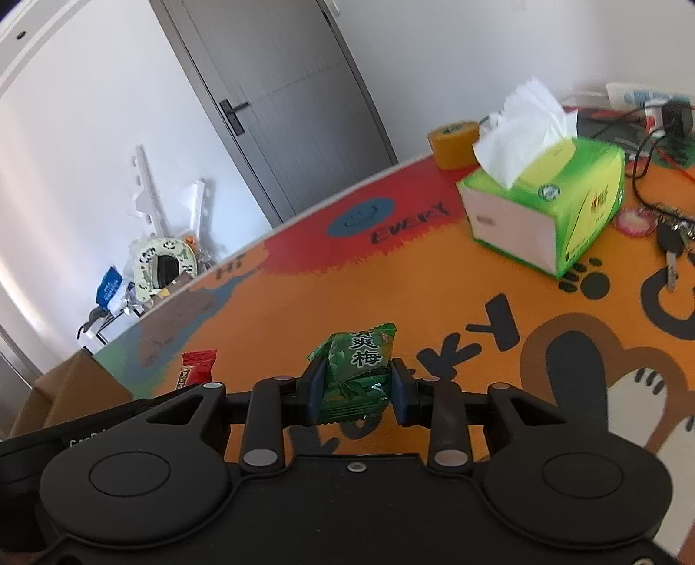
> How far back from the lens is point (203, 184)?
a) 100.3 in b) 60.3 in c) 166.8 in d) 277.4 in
b) 60.3 in
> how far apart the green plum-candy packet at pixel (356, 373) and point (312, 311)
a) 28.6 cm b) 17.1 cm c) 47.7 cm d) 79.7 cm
b) 17.1 cm
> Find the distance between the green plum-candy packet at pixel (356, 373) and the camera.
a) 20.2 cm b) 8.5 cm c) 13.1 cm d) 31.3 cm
c) 13.1 cm
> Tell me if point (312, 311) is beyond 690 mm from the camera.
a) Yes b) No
b) No
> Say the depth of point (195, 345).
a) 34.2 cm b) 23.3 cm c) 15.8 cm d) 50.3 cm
a) 34.2 cm
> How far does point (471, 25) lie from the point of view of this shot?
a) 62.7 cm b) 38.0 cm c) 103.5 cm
a) 62.7 cm
